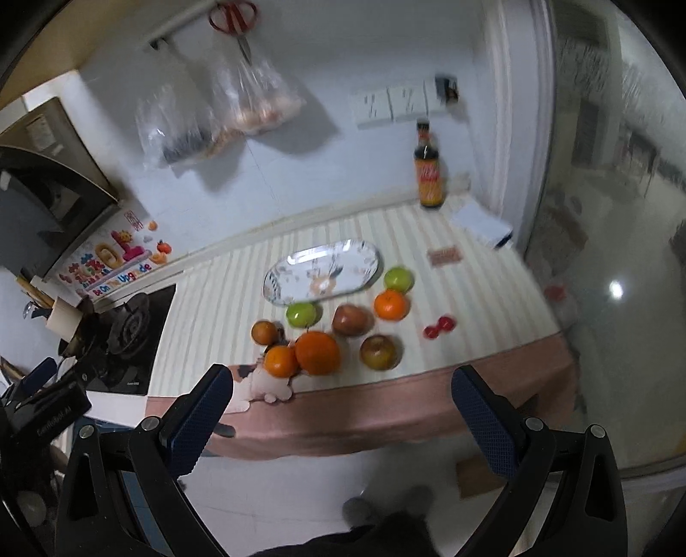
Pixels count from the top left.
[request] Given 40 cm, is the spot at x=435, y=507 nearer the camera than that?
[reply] No.
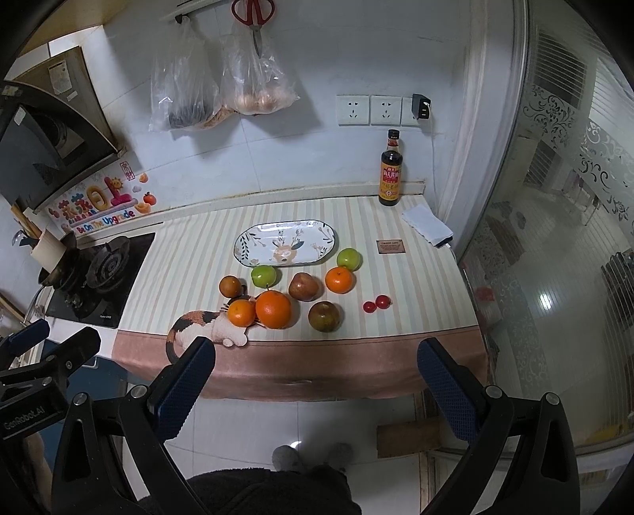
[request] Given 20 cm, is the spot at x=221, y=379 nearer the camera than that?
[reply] No.
